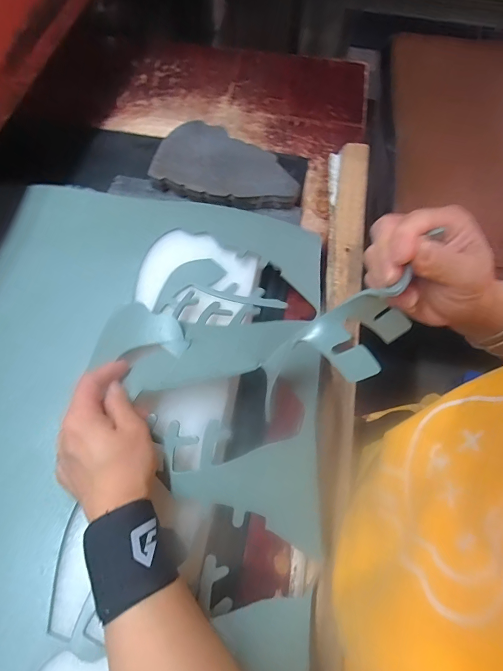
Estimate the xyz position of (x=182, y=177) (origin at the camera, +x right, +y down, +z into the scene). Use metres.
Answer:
(-0.088, -0.201, 0.451)

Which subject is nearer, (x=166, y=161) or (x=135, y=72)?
(x=166, y=161)

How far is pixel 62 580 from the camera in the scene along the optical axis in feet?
0.880

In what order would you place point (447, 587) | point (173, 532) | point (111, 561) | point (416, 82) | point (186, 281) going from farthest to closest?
point (416, 82) > point (186, 281) > point (173, 532) > point (111, 561) > point (447, 587)

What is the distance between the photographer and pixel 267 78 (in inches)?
23.13

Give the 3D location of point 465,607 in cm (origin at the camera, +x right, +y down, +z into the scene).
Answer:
(9.3, 11.8, 15.4)

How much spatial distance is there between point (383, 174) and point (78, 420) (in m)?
1.238

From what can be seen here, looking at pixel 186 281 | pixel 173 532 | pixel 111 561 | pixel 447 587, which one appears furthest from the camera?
pixel 186 281

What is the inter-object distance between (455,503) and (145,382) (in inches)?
8.99

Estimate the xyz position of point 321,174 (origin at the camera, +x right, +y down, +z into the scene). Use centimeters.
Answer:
(9.9, -22.9, 50.3)

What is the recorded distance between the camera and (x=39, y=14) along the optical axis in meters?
0.434

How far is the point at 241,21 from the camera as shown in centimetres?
132.2

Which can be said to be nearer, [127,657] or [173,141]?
[127,657]

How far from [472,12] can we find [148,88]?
148.3 cm

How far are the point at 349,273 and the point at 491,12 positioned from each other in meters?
1.665

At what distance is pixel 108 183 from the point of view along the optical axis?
481 millimetres

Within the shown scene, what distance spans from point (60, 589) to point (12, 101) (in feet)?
1.596

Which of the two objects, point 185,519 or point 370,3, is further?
point 370,3

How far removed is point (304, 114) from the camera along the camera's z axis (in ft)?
1.804

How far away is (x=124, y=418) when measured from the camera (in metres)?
0.264

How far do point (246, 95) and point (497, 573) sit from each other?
2.152ft

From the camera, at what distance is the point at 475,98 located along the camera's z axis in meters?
1.263

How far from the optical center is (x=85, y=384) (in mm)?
268
